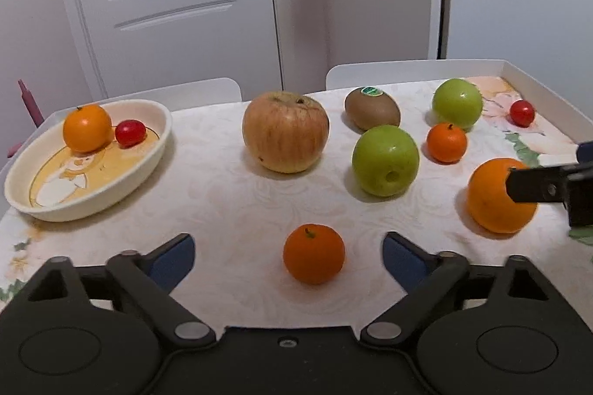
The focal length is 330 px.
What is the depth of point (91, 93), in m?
1.201
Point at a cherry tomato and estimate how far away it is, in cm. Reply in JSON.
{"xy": [522, 113], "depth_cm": 30.6}
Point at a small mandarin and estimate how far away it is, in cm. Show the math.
Location: (313, 254)
Opposite edges: (284, 244), (343, 264)
Apparent size = √((343 - 284)² + (264 - 244)²) = 62 px
True size ≈ 3.7 cm
Distance = focal length × true size / apparent size = 330 × 3.7 / 62 = 19.7 cm
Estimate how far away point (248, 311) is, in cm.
17.8
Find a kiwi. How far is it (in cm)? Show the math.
Location: (372, 109)
Opposite edges: (345, 112), (397, 104)
Apparent size = √((397 - 345)² + (112 - 104)²) = 53 px
True size ≈ 5.3 cm
Distance = focal length × true size / apparent size = 330 × 5.3 / 53 = 33.0 cm
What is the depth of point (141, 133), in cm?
32.8
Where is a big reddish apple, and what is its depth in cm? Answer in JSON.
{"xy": [285, 132], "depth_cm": 24.3}
